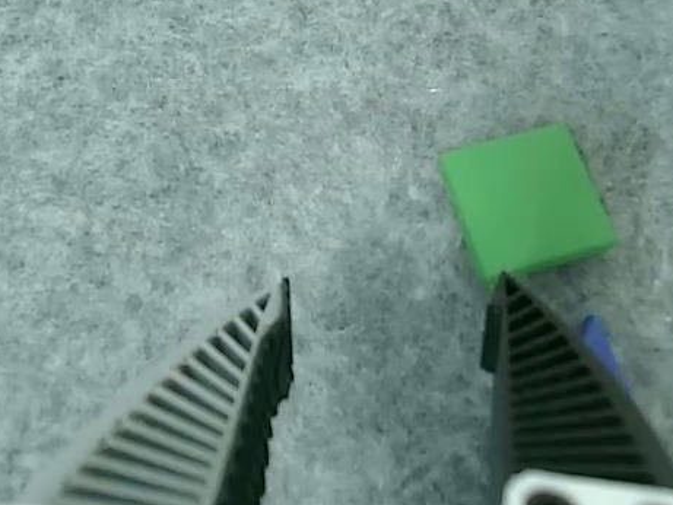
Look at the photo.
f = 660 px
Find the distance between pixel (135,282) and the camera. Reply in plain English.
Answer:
It's 17.4 cm away.
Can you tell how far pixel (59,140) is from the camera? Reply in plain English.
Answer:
Looks like 18.4 cm.
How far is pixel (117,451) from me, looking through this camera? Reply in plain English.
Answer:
The camera is 9.0 cm from pixel (117,451).
